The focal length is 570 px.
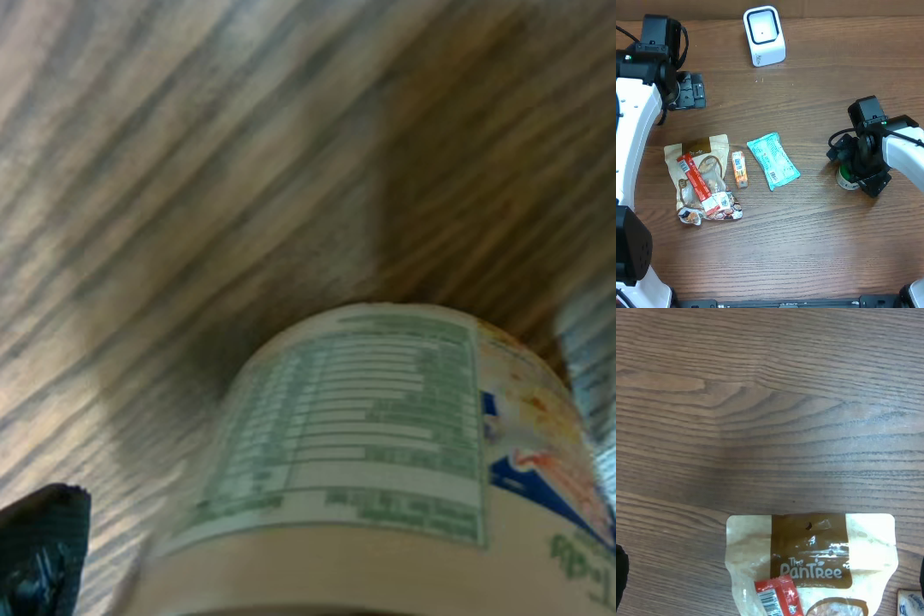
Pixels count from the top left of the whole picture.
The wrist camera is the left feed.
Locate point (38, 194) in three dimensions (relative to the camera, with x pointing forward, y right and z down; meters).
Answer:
(0.101, -0.046, -0.019)

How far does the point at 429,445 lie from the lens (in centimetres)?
6.8

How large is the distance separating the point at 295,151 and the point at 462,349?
4.0 centimetres

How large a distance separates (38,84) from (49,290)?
0.120ft

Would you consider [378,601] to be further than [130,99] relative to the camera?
No

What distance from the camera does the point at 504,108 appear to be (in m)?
0.079

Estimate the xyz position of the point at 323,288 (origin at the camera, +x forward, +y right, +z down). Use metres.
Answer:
(0.098, 0.003, -0.003)

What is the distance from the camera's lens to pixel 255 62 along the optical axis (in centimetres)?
8.4

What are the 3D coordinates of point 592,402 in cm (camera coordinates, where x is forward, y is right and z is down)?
(9.8, 5.1, 1.7)

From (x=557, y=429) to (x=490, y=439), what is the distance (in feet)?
0.051

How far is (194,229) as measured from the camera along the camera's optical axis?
98mm

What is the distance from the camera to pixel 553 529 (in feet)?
0.206

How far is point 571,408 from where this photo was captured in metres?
0.091

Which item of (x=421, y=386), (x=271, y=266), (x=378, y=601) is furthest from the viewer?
(x=271, y=266)

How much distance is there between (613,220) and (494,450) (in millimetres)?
41

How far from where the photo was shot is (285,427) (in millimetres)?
77

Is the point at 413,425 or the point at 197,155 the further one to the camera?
the point at 197,155

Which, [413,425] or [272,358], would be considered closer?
[413,425]

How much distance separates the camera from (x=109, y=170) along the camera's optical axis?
0.097 meters

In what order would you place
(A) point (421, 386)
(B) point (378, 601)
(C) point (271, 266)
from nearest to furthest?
1. (B) point (378, 601)
2. (A) point (421, 386)
3. (C) point (271, 266)

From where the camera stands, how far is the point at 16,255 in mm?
108
